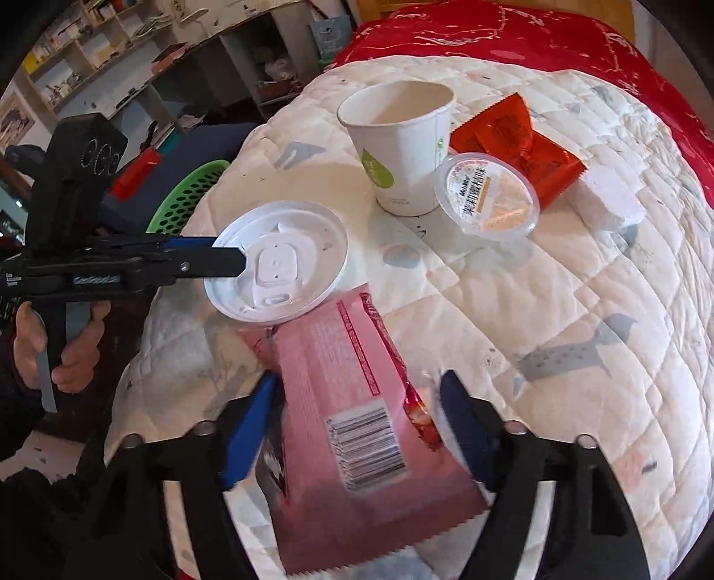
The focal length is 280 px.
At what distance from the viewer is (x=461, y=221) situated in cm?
14.6

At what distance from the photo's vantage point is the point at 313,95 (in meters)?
0.328

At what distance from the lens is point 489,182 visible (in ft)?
0.482

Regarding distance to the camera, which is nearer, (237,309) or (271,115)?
(237,309)

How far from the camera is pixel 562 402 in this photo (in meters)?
0.099

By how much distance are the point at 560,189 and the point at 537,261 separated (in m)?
0.064

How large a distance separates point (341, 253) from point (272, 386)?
0.310ft

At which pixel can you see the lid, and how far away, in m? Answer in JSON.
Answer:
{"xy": [281, 263], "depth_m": 0.178}

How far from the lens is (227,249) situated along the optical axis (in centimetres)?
15.0

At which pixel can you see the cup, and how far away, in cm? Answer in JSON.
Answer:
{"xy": [402, 147], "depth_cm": 12.9}

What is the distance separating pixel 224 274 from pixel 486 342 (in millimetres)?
154

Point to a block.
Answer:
(607, 201)

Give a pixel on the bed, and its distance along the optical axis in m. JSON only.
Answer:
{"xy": [580, 277], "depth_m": 0.133}

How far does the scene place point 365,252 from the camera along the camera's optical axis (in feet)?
0.583

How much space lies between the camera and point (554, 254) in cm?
14.6

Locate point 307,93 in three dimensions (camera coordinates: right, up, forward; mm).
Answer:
(-80, 343, 347)

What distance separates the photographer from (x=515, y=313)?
0.135 m

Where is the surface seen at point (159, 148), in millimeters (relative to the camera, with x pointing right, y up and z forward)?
(-1405, 1115, 1357)

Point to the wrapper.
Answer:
(353, 402)

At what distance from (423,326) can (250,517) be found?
14.8 cm

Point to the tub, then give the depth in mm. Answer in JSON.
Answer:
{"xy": [489, 196], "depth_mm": 147}

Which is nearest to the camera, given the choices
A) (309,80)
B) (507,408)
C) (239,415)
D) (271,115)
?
(239,415)

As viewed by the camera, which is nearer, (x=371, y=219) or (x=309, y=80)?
(x=371, y=219)
